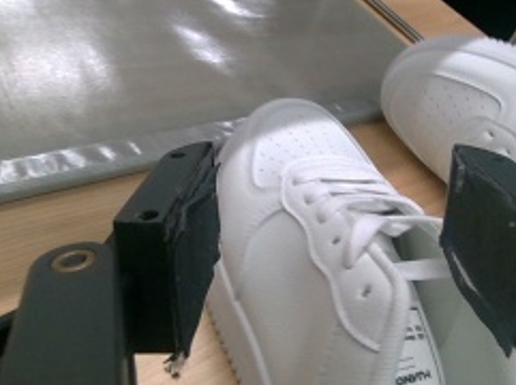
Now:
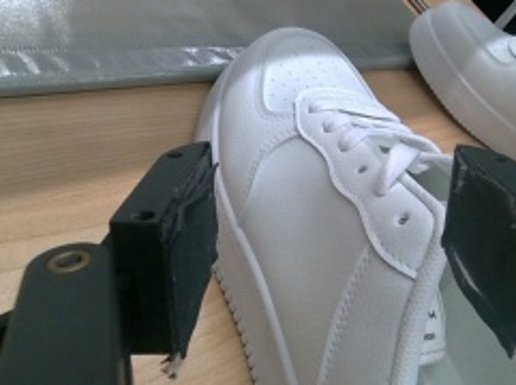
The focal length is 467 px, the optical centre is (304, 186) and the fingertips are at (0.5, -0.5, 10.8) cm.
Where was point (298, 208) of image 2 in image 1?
[283, 281]
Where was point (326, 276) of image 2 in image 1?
[306, 349]
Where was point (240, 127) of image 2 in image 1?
[234, 204]
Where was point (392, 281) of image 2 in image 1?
[358, 354]
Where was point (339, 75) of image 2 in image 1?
[328, 140]
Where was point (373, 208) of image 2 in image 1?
[342, 281]
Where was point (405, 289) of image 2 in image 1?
[369, 362]
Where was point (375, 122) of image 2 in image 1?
[358, 187]
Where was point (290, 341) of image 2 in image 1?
out of view
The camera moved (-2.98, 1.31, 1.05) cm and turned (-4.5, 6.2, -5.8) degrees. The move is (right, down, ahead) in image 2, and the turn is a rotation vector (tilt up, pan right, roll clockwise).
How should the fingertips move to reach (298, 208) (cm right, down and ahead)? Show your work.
In image 1: (283, 281)
Lens distortion: small
With the camera's turn undone = (283, 281) rotated by (4.5, -6.2, 5.8) degrees = (225, 239)
Shift in x = 225 − 298 = -73 px
Pixels from centre = 225 − 304 = -79 px
Depth = (focal length × move right − pixels from centre × move ahead) / shift = (467 × (-2.98) − (-79) × 1.05) / (-73) = (-1391.66 − (-82.95)) / (-73) = -1308.71 / (-73) = 17.9 cm
Right of the camera = (x − centre x) × depth / focal length = (298 − 304) × 17.9 / 467 = -0.2 cm
Down from the camera = (y − centre y) × depth / focal length = (208 − 186) × 17.9 / 467 = 0.8 cm
From the fingertips = (right, down, depth) − fingertips = (-0.2, 0.8, 17.9) − (0.5, -0.5, 10.8) = (-0.7, 1.3, 7.1) cm
Would the fingertips close on that exact spot? no
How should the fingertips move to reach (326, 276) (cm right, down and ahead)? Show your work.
In image 1: (306, 349)
Lens distortion: small
With the camera's turn undone = (306, 349) rotated by (4.5, -6.2, 5.8) degrees = (241, 307)
Shift in x = 241 − 326 = -85 px
Pixels from centre = 241 − 304 = -63 px
Depth = (focal length × move right − pixels from centre × move ahead) / shift = (467 × (-2.98) − (-63) × 1.05) / (-85) = (-1391.66 − (-66.15)) / (-85) = -1325.51 / (-85) = 15.6 cm
Right of the camera = (x − centre x) × depth / focal length = (326 − 304) × 15.6 / 467 = 0.7 cm
Down from the camera = (y − centre y) × depth / focal length = (276 − 186) × 15.6 / 467 = 3.0 cm
From the fingertips = (right, down, depth) − fingertips = (0.7, 3.0, 15.6) − (0.5, -0.5, 10.8) = (0.2, 3.5, 4.8) cm
Would the fingertips close on that exact spot? no
